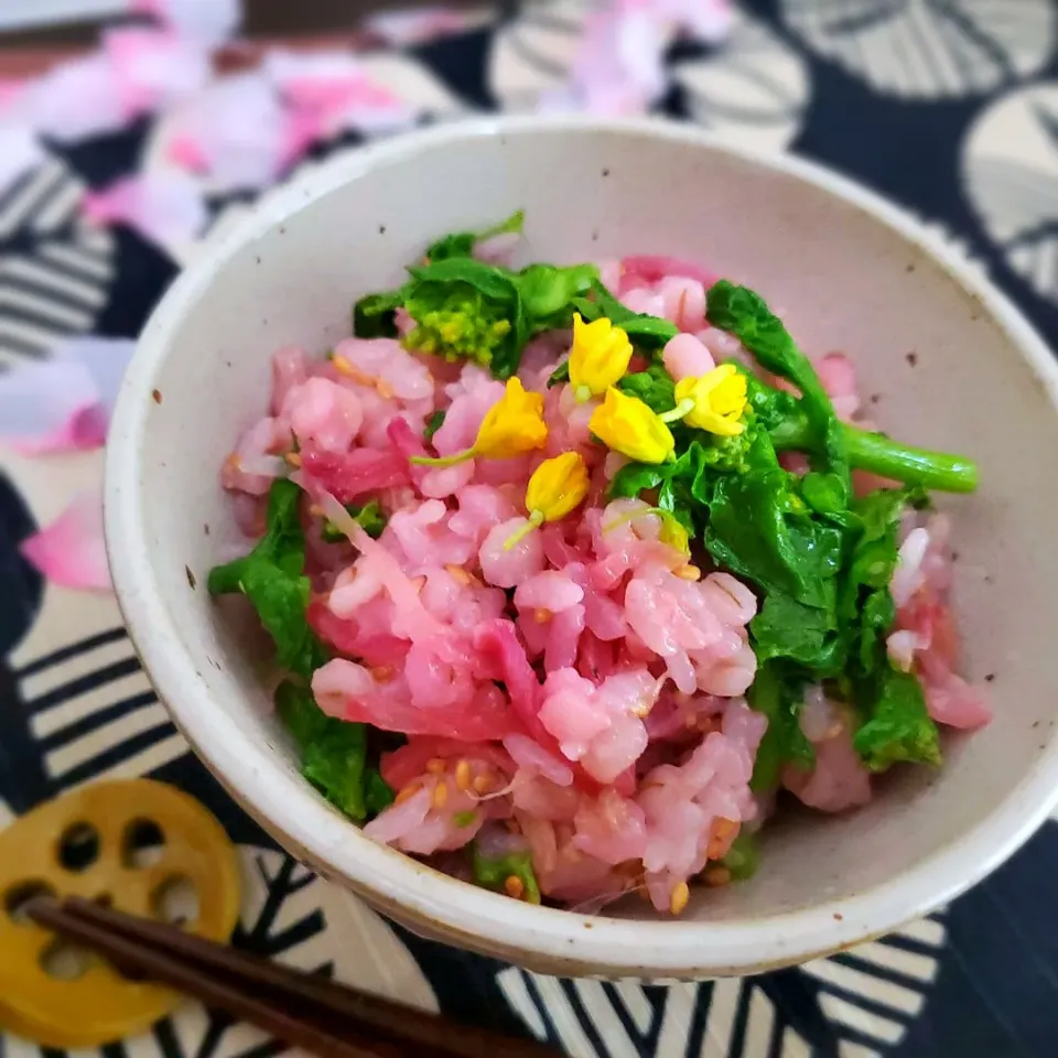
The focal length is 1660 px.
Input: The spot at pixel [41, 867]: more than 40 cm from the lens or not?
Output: No
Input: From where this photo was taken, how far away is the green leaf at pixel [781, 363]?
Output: 21.7 cm
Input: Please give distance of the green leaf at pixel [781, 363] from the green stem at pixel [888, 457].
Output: 1.9 cm
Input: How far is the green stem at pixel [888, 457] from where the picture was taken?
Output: 21.8 cm
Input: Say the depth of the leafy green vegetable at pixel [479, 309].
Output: 22.2 cm
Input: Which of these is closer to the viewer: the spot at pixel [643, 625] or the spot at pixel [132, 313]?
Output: The spot at pixel [643, 625]
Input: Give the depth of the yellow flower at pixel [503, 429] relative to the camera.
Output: 20.3 cm
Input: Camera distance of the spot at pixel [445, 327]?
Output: 21.9 cm
